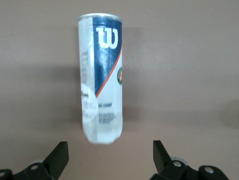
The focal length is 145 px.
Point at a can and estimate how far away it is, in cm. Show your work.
Location: (101, 78)
Endpoints: (80, 78), (122, 78)
Apparent size = 122 − 80 = 42 px
Real size ≈ 6.7 cm
Distance = focal length × real size ÷ apparent size = 145 × 6.7 ÷ 42 = 23.1 cm
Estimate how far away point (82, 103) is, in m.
0.238
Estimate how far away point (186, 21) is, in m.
0.274
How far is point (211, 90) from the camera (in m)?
0.298
